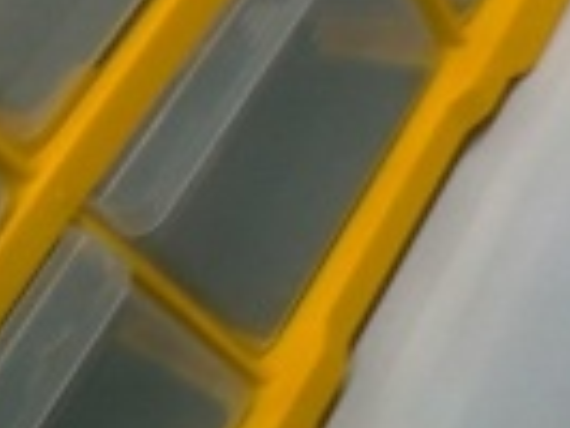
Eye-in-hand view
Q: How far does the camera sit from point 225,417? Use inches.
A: Around 9.7 in.
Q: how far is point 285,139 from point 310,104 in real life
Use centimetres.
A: Around 1.3 cm.
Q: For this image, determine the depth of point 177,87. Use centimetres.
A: Around 20.9 cm.
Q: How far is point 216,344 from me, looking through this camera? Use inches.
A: Around 9.3 in.
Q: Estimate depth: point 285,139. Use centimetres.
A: Around 24.3 cm.
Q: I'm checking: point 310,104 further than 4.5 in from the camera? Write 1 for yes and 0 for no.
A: 1
